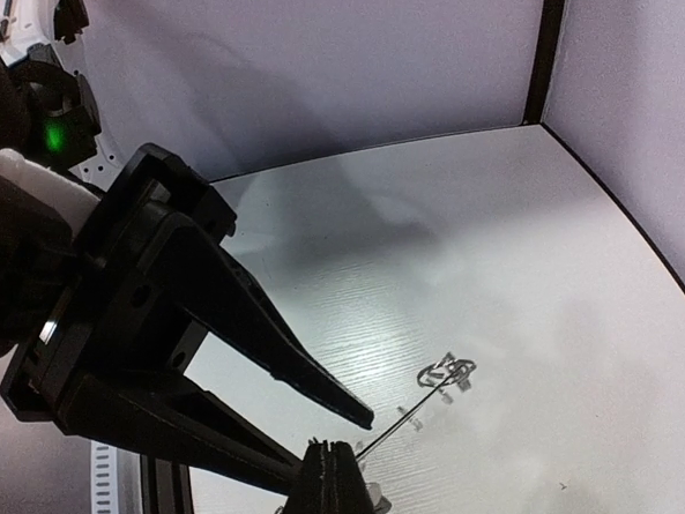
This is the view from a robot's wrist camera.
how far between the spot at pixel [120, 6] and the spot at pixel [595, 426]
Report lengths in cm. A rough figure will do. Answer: I'd say 83 cm.
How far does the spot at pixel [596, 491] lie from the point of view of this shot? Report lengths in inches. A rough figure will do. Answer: Roughly 12 in from the viewpoint.
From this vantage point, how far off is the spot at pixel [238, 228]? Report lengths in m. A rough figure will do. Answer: The spot at pixel [238, 228] sits about 0.57 m away.
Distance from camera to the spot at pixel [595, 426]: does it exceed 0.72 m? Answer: No
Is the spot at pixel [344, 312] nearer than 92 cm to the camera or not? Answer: Yes
